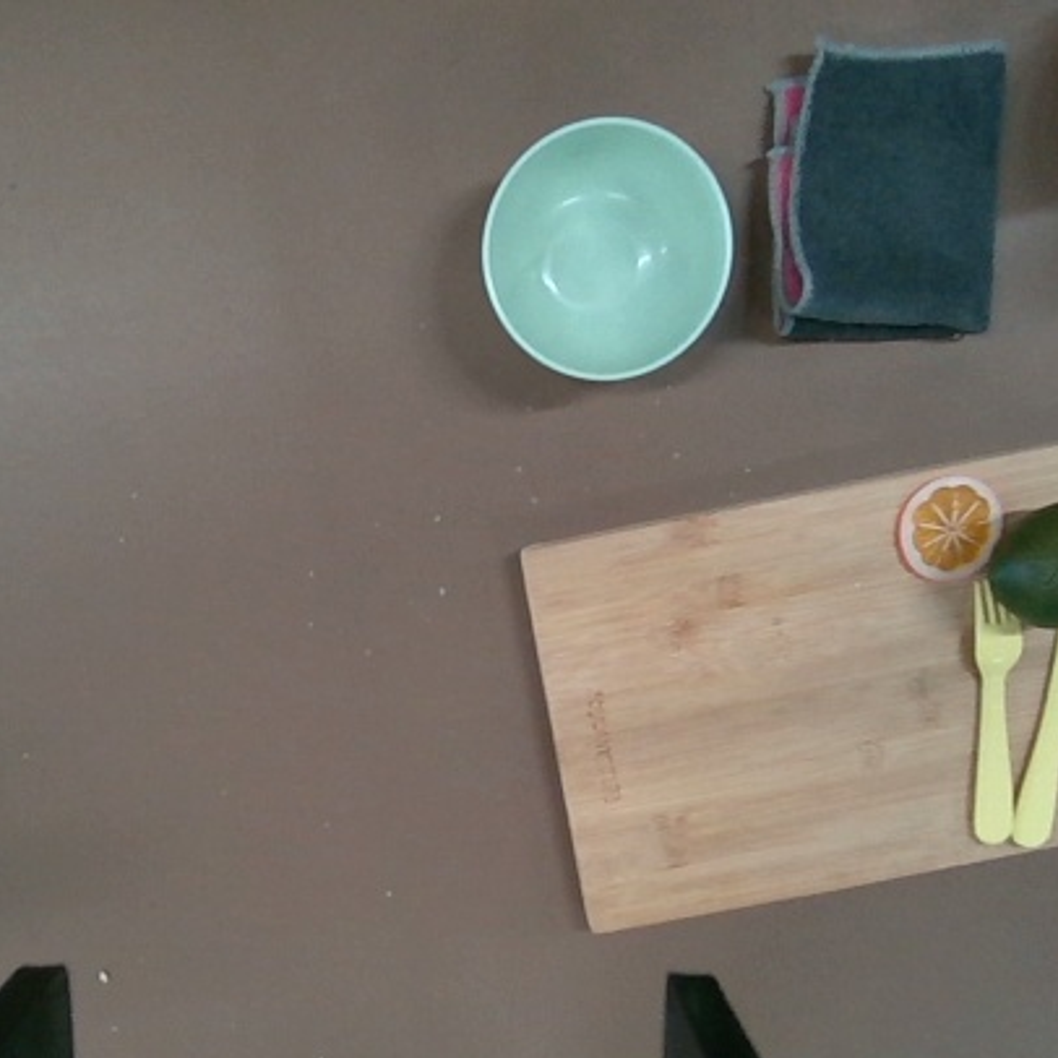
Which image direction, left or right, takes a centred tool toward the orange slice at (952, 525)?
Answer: Right.
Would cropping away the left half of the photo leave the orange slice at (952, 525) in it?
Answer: Yes.
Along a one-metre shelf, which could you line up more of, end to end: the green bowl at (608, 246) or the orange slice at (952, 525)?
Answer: The orange slice.
